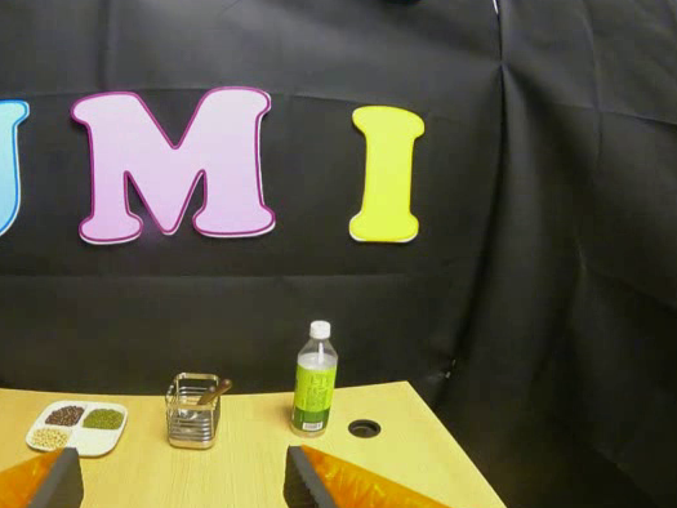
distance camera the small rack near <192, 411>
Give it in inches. ~21.9 in
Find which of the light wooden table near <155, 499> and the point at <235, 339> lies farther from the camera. the point at <235, 339>
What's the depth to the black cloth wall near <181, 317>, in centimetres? ~75.1 cm
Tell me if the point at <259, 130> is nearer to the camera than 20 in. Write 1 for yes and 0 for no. 0
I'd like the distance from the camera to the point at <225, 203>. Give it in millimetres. ~738 mm
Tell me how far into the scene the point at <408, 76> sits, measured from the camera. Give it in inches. ~32.9 in
